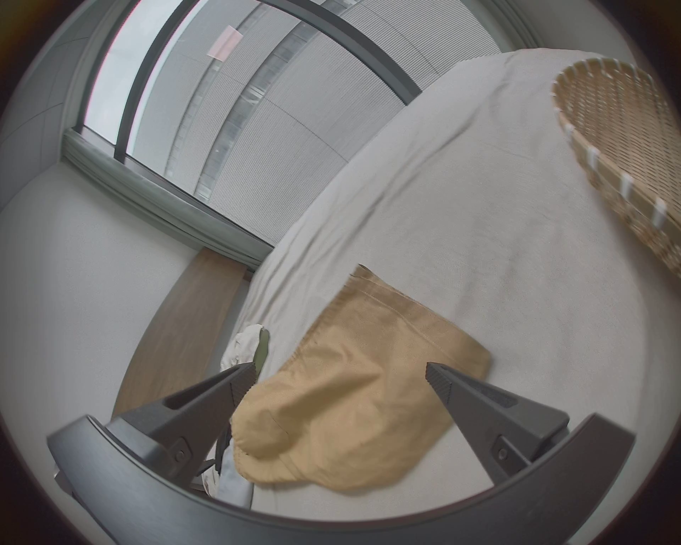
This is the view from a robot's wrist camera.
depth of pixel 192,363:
75 centimeters.
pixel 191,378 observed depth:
70 centimeters.
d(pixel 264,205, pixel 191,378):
113 centimeters.
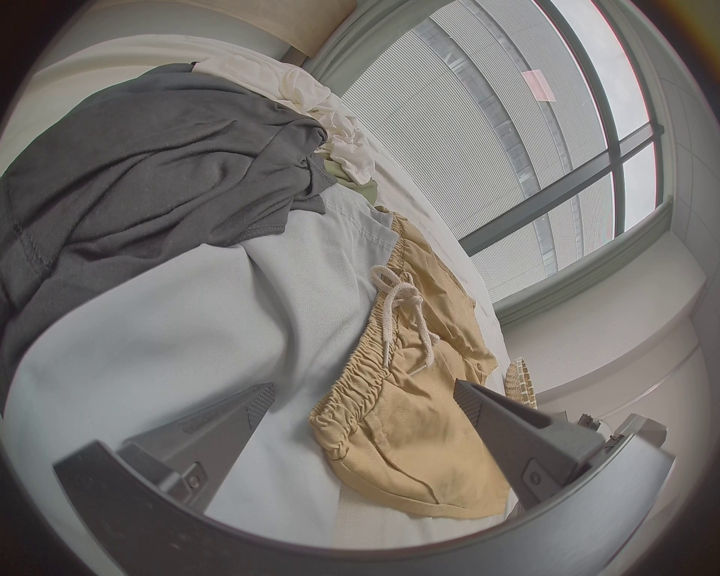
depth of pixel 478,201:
117 centimeters.
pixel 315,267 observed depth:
12 centimeters.
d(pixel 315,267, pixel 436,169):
129 centimeters.
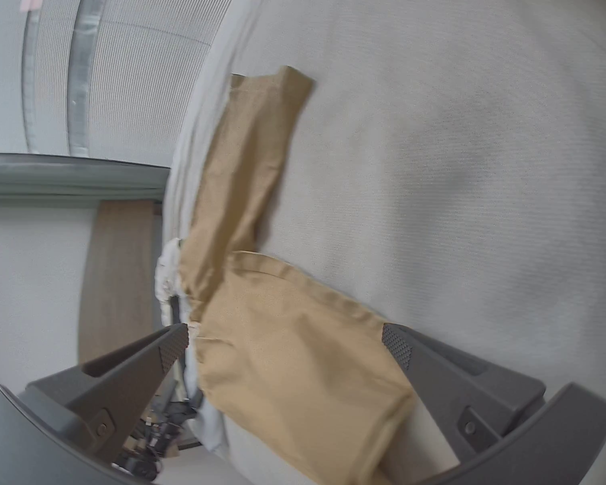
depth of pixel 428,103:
8 centimeters.
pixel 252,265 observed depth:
21 centimeters.
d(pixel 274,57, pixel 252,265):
25 centimeters.
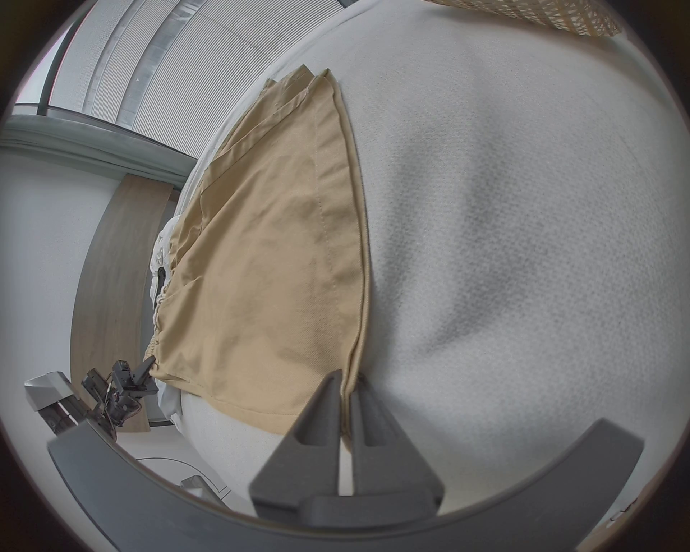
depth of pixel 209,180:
17 centimeters.
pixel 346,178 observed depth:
9 centimeters.
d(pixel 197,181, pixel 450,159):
72 centimeters.
